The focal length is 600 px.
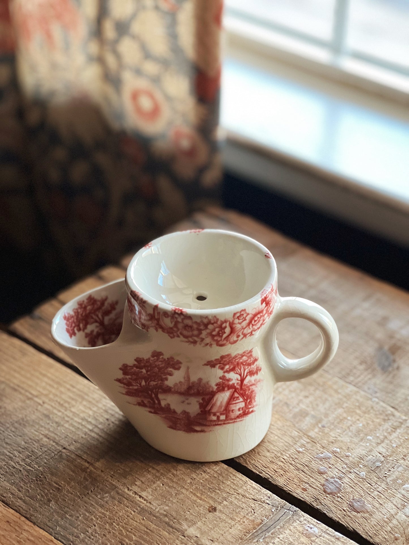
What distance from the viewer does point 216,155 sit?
0.92 meters

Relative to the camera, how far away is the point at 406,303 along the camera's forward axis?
0.68 m

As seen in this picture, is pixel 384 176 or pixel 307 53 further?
pixel 307 53

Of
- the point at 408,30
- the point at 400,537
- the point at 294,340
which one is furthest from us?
the point at 408,30

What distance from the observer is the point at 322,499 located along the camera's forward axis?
1.52ft

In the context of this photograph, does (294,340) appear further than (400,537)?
Yes

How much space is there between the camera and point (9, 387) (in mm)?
562

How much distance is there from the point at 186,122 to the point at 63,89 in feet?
0.88

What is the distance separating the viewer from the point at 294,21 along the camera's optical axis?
3.73 ft

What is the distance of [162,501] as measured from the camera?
0.46 meters

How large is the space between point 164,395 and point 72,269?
34.4 inches

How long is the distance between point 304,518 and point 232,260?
21cm

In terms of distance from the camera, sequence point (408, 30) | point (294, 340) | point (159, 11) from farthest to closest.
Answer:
point (408, 30) → point (159, 11) → point (294, 340)

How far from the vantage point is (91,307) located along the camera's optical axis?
50 cm

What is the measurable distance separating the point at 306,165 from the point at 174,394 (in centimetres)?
55

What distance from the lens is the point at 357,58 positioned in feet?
3.50

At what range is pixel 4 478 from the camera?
0.48 metres

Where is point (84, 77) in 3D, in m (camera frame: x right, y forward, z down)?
(-0.20, 1.01, -0.33)

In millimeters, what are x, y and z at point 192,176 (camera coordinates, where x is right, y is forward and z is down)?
(-20, 972, -156)

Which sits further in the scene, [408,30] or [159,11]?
[408,30]

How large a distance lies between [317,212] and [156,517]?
0.60 meters

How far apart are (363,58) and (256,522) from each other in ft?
2.82

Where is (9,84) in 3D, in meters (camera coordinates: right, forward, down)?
(-0.36, 1.12, -0.35)
